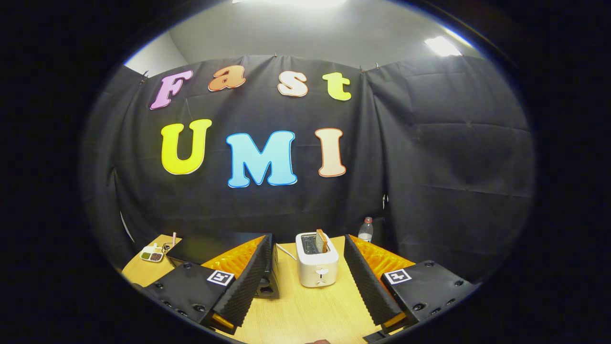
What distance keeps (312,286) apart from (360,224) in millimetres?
618

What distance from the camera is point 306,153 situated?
79.2cm

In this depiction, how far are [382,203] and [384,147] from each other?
39.8 cm

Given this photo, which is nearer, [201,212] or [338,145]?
[201,212]

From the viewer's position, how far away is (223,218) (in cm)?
66.4

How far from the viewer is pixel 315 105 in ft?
2.580

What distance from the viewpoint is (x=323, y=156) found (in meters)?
0.822

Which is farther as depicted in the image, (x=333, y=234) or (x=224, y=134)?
(x=333, y=234)

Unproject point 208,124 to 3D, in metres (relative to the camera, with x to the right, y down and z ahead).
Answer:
(-0.505, -0.283, 0.603)

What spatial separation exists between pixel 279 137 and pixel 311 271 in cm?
66.7

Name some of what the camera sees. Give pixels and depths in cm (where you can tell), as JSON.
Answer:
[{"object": "bottle", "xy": [365, 230], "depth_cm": 59.5}, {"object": "bread slice", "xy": [321, 241], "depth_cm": 42.7}, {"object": "wooden desk", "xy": [305, 316]}, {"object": "black toaster oven", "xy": [219, 251]}, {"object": "white toaster", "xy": [317, 265], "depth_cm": 35.0}]

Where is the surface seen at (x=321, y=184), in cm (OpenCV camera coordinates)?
(6.0, 6.3, 82.9)

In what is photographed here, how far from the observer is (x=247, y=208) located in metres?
0.706

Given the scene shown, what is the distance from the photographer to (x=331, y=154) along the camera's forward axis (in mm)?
837

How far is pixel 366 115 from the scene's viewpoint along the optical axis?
0.848 metres

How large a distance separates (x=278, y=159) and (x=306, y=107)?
364mm

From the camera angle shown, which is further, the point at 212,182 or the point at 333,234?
the point at 333,234

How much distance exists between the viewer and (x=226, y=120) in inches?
25.08
